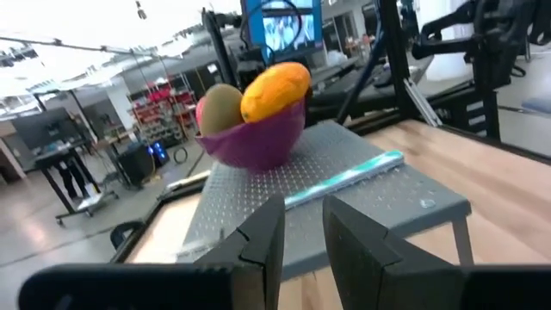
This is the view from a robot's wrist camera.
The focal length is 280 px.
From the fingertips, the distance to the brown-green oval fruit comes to 24.2 centimeters.
